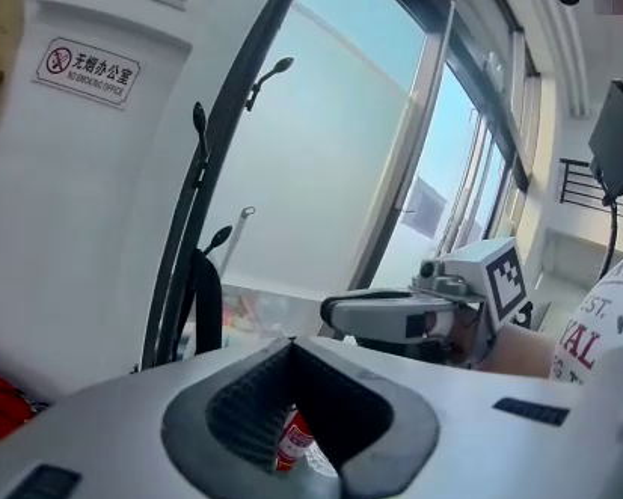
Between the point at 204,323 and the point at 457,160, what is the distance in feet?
6.163

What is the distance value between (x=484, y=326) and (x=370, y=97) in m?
1.193

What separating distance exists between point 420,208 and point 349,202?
581 mm

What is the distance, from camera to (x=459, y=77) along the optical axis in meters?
1.241

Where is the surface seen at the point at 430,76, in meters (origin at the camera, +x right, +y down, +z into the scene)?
(0.723, -0.994, 1.050)

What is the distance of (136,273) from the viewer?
1.495 ft

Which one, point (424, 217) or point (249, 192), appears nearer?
point (249, 192)

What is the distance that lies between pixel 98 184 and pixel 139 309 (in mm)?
322

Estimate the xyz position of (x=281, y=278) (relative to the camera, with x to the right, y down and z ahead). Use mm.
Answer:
(-142, 138, 1071)

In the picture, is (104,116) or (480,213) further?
(480,213)

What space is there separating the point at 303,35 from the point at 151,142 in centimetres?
84.7

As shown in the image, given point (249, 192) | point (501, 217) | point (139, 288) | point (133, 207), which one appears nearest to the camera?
point (133, 207)

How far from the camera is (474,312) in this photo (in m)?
0.171

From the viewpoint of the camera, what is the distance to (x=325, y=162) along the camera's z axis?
0.993m

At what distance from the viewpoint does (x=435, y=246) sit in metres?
1.637

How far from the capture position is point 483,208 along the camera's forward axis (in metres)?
1.907

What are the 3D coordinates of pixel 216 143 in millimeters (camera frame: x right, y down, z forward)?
(-130, -146, 278)

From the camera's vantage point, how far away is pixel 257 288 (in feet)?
3.369

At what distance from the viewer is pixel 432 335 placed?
17.5cm

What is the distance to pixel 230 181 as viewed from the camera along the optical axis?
813mm

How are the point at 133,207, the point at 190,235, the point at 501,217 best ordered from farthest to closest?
the point at 501,217 > the point at 133,207 > the point at 190,235

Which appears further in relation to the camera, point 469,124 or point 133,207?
point 469,124

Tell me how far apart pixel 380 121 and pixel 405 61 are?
46.4cm
